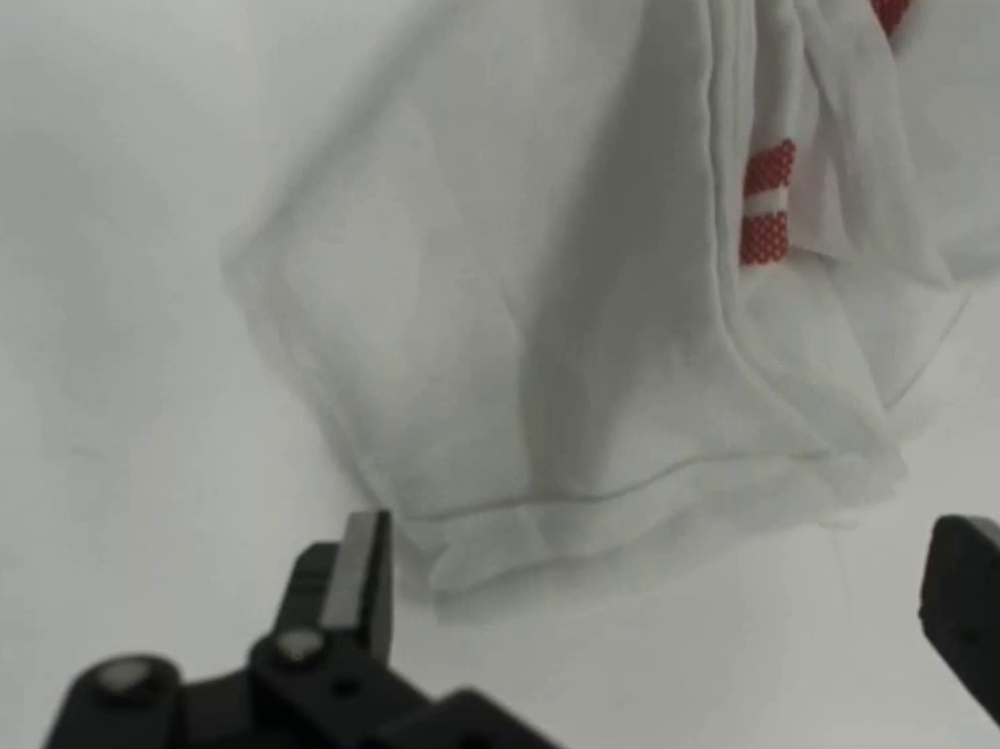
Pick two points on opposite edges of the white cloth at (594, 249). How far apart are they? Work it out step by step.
True span: about 20.1 cm
Edge pixels: (249, 318), (955, 179)
Span in pixels = sqrt((955 - 249)^2 + (318 - 179)^2) = 720 px
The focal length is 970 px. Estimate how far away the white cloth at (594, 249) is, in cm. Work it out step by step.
Distance from the camera = focal length * true span / span in pixels = 970 * 20.1 / 720 = 27.1 cm
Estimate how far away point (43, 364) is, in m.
0.30
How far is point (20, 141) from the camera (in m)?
0.27
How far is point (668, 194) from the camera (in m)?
0.26
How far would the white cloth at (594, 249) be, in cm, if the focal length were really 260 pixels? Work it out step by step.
Distance from the camera = focal length * true span / span in pixels = 260 * 20.1 / 720 = 7.3 cm
